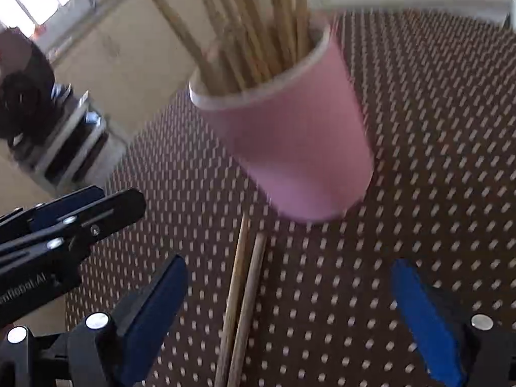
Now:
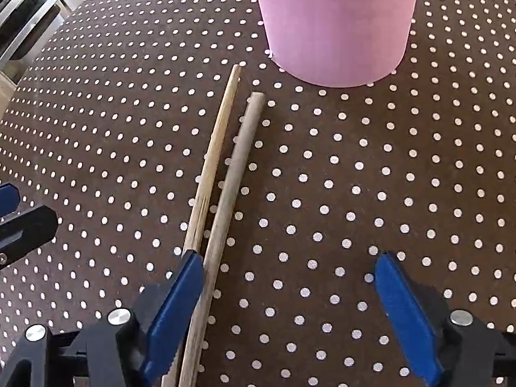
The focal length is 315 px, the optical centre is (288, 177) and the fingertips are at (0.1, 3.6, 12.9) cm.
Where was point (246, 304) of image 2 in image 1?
[263, 383]
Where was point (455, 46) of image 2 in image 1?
[415, 158]
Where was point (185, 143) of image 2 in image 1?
[217, 276]
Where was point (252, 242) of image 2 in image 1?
[264, 342]
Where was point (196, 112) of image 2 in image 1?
[223, 253]
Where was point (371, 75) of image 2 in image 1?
[344, 204]
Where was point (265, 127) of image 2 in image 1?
[269, 260]
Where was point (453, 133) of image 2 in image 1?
[412, 239]
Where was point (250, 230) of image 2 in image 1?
[263, 334]
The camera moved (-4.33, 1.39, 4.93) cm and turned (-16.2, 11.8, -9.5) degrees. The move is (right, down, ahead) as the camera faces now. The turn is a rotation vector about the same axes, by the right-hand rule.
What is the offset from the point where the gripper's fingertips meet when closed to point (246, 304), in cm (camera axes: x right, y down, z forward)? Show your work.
Match in image 1: (263, 383)
Lens distortion: too large to triangulate
Estimated depth ≈ 10.8 cm
Right of the camera ≈ -1.5 cm
Down from the camera ≈ 4.6 cm
Offset = (right, down, depth) - fingertips = (-1.5, 4.6, 10.8) - (0.1, 3.6, 12.9) = (-1.6, 1.0, -2.1) cm
If I closed now, would that point be between the fingertips? yes
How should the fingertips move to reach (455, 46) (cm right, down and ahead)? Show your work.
Match in image 1: (415, 158)
Lens distortion: too large to triangulate
Estimated depth ≈ 14.3 cm
Right of the camera ≈ 9.1 cm
Down from the camera ≈ -7.1 cm
Offset = (right, down, depth) - fingertips = (9.1, -7.1, 14.3) - (0.1, 3.6, 12.9) = (9.0, -10.7, 1.4) cm
If I closed now, would that point be between the fingertips? no
